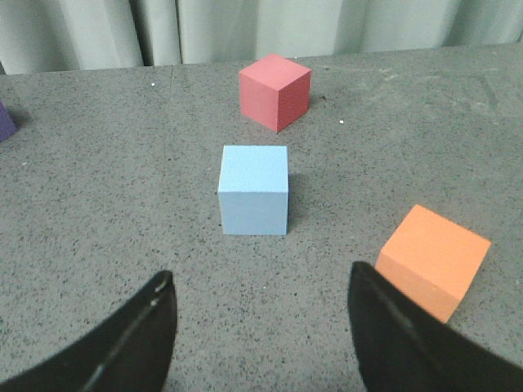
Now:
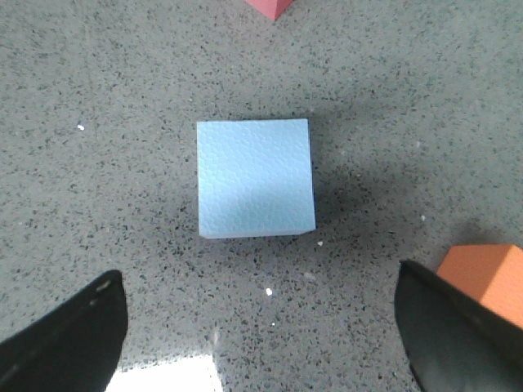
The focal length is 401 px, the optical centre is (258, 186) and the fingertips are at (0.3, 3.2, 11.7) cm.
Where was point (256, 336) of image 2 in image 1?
[250, 295]
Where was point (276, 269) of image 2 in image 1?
[269, 254]
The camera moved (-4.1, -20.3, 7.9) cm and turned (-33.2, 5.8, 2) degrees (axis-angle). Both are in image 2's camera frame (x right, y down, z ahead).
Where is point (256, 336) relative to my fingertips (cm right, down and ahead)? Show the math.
In image 1: (250, 295)
Lens distortion: small
Corrected for the turn = (250, 295) rotated by (33.2, -5.8, -2) degrees = (207, 57)
Shift in y = 57 - 336 = -279 px
Pixels from centre = 57 - 186 = -129 px
Depth = (focal length * move down - pixels from centre * move ahead) / shift = (401 * (-20.3) - (-129) * 7.9) / (-279) = (-8140.3 - (-1019.1)) / (-279) = -7121.2 / (-279) = 25.5 cm
Right of the camera = (x - centre x) * depth / focal length = (256 - 258) * 25.5 / 401 = -0.1 cm
Down from the camera = (y - centre y) * depth / focal length = (336 - 186) * 25.5 / 401 = 9.5 cm
Offset = (right, down, depth) - fingertips = (-0.1, 9.5, 25.5) - (0.3, 3.2, 11.7) = (-0.4, 6.3, 13.8) cm
Between the fingers? no
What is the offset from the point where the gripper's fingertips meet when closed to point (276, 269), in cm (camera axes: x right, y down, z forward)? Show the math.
In image 1: (269, 254)
Lens distortion: small
Corrected for the turn = (269, 254) rotated by (33.2, -5.8, -2) degrees = (225, 11)
Shift in y = 11 - 269 = -258 px
Pixels from centre = 11 - 186 = -175 px
Depth = (focal length * move down - pixels from centre * move ahead) / shift = (401 * (-20.3) - (-175) * 7.9) / (-258) = (-8140.3 - (-1382.5)) / (-258) = -6757.8 / (-258) = 26.2 cm
Right of the camera = (x - centre x) * depth / focal length = (276 - 258) * 26.2 / 401 = 1.2 cm
Down from the camera = (y - centre y) * depth / focal length = (269 - 186) * 26.2 / 401 = 5.4 cm
Offset = (right, down, depth) - fingertips = (1.2, 5.4, 26.2) - (0.3, 3.2, 11.7) = (0.9, 2.2, 14.5) cm
Between the fingers? no
